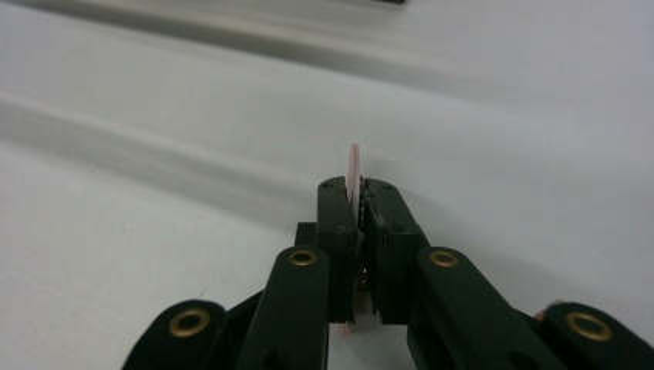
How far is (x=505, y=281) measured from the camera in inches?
3.89

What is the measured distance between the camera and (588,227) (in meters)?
0.102

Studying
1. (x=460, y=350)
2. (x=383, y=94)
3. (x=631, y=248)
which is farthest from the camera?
(x=383, y=94)

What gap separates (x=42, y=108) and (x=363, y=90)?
0.143 metres

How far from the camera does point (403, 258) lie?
7.1 cm

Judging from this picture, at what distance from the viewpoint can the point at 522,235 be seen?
0.103m

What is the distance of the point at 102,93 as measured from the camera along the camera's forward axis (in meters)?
0.148

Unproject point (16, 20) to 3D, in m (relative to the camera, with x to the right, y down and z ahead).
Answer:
(-0.162, -0.085, 0.174)

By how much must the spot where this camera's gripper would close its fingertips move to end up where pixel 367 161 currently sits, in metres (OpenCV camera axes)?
(0.006, -0.015, 0.007)

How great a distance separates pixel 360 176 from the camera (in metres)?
0.105

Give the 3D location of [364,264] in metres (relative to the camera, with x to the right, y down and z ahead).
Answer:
(0.010, 0.020, 0.084)

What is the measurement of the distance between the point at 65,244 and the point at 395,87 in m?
0.137

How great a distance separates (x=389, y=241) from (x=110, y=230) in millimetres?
106

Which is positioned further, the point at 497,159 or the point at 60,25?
the point at 60,25

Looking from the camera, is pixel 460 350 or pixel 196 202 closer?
pixel 460 350

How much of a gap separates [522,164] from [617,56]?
0.060m

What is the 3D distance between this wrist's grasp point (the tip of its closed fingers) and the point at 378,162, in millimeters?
19

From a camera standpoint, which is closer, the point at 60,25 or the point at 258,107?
the point at 258,107

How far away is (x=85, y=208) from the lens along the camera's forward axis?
0.415 ft

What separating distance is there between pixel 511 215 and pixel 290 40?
0.112 meters

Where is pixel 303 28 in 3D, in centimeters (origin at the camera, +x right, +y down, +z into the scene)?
(-1.0, -6.9, 14.8)

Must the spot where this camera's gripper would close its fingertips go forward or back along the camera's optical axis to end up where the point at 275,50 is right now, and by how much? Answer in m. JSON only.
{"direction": "forward", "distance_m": 0.033}

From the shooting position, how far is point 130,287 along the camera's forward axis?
0.370 ft

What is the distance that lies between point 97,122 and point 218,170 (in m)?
0.063

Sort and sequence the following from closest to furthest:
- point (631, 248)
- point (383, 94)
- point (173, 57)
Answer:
point (631, 248) < point (383, 94) < point (173, 57)

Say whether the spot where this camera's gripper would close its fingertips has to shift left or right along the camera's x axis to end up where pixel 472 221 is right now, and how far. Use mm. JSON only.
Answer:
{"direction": "right", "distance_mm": 38}

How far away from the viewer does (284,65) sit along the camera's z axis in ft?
0.464
